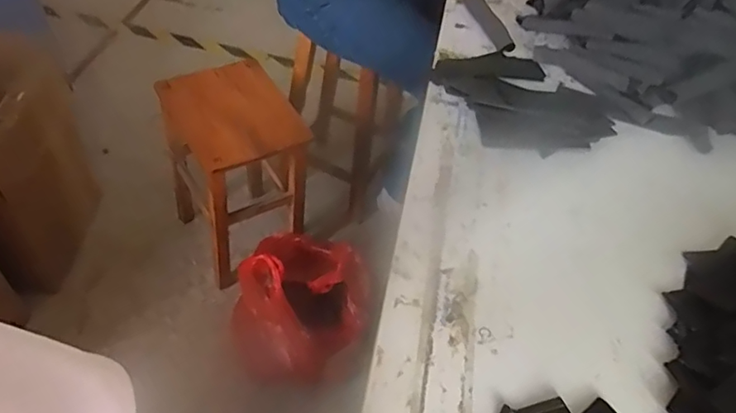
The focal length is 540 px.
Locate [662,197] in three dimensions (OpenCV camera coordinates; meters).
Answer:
(0.376, -0.011, 0.689)

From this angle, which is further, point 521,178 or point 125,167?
point 125,167

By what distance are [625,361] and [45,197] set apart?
135.3cm

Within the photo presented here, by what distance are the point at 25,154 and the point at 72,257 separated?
0.34m

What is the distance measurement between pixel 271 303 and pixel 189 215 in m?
0.52

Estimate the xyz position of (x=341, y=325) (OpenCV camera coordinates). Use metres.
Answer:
(-0.056, 0.258, 1.164)

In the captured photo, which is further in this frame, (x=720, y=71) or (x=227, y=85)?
(x=227, y=85)

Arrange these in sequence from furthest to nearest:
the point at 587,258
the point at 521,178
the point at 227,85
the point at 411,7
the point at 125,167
the point at 125,167
the point at 227,85
the point at 411,7
the point at 521,178
the point at 587,258

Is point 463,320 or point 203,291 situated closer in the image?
point 463,320

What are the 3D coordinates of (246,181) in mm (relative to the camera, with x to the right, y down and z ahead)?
(-385, -80, 1715)

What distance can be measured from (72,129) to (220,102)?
0.37m

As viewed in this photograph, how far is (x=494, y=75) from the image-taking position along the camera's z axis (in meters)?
0.85

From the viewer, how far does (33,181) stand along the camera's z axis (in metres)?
1.31

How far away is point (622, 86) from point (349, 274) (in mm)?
646

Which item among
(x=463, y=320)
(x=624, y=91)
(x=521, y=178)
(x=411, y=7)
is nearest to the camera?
(x=463, y=320)

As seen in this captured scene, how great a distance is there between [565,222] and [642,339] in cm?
16.0

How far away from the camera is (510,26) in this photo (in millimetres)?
969

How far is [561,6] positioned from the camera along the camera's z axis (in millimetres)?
934

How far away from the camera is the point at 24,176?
128.5cm

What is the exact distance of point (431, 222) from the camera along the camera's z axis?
637 millimetres

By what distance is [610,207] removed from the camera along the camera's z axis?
673 millimetres

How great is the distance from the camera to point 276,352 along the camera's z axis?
3.975 ft

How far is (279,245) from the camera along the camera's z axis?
121.9 cm
